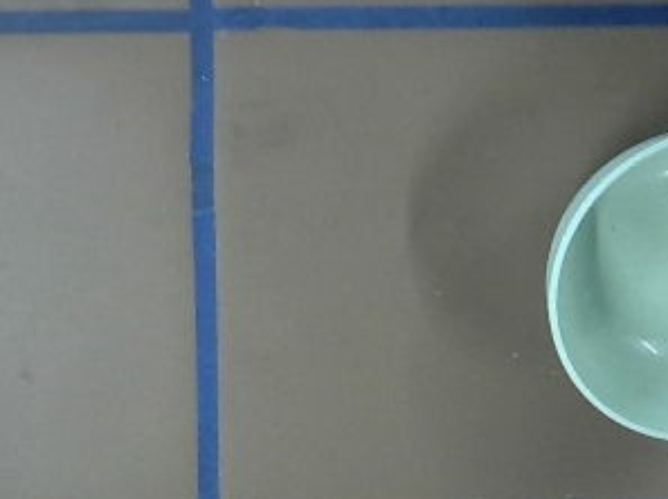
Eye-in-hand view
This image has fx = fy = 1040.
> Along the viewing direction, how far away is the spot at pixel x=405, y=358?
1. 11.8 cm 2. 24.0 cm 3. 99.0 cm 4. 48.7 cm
4
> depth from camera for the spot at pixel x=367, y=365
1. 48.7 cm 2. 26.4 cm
1
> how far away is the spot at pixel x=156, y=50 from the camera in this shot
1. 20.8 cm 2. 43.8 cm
2
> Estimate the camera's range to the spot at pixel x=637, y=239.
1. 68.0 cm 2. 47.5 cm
2
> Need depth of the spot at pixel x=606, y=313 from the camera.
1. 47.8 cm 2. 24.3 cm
1
